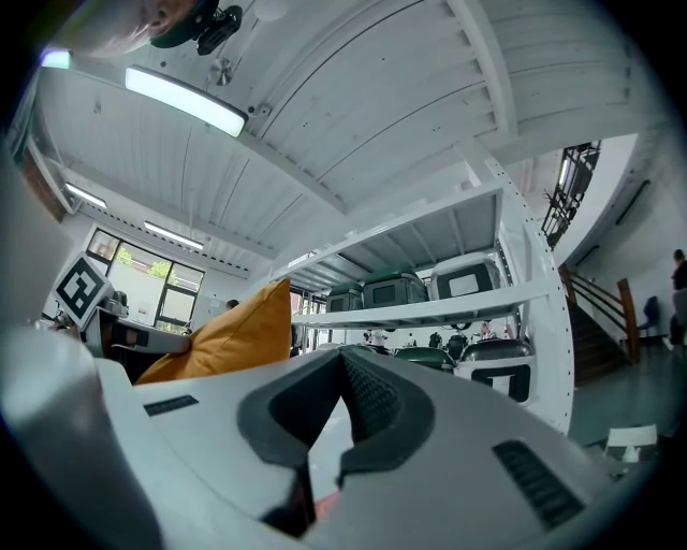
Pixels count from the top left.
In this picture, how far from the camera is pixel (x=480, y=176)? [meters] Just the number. 0.89
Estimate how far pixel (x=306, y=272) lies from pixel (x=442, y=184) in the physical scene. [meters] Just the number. 1.54
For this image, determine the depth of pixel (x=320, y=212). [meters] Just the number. 2.21
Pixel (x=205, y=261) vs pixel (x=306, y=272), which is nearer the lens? pixel (x=306, y=272)
